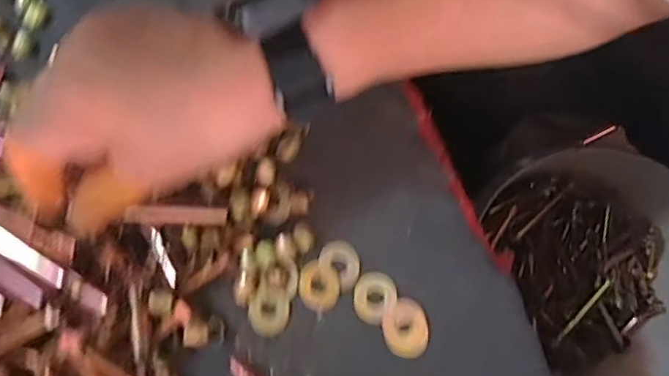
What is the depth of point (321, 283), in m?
0.322
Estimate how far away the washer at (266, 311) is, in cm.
32.4
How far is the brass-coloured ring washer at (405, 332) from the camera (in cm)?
31.5
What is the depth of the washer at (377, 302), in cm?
32.0
